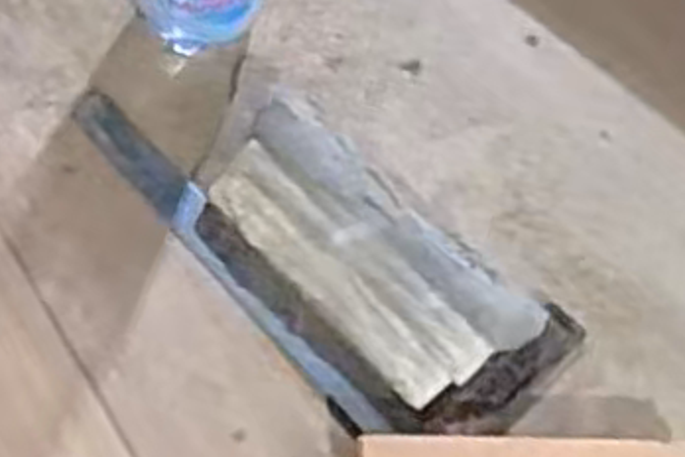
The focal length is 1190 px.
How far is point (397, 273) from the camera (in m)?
0.649
